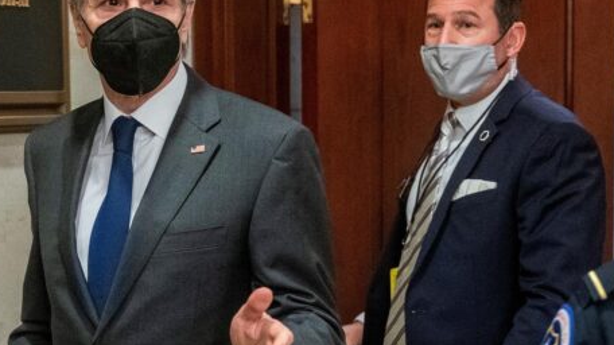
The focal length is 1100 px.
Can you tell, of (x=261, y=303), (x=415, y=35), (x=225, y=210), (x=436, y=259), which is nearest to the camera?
(x=261, y=303)

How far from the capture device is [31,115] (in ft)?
7.83

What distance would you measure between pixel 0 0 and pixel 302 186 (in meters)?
0.91

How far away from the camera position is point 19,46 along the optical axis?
235cm

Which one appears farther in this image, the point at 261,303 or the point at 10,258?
the point at 10,258

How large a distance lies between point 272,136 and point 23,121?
0.81 m

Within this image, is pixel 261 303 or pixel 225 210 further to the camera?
pixel 225 210

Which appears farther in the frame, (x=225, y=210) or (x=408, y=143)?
(x=408, y=143)

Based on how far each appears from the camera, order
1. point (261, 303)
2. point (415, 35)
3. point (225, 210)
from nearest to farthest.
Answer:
1. point (261, 303)
2. point (225, 210)
3. point (415, 35)

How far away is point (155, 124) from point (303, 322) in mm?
412

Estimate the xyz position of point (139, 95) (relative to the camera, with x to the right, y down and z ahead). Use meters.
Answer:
(-0.28, -0.13, 1.81)

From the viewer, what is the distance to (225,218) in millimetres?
1725

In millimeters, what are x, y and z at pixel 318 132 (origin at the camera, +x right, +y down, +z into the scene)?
(27, -95, 2626)

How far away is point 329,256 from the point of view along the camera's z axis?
1.82m

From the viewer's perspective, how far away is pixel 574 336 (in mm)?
1244

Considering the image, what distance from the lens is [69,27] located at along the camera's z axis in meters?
2.45

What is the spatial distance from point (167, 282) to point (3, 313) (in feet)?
2.69

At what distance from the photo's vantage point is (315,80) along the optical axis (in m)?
2.61

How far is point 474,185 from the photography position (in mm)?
2244

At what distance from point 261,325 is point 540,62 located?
1.55 meters

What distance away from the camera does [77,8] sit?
1882 mm

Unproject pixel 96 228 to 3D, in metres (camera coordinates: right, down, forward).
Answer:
(-0.34, 0.09, 1.76)

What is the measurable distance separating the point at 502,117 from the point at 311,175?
0.65 m
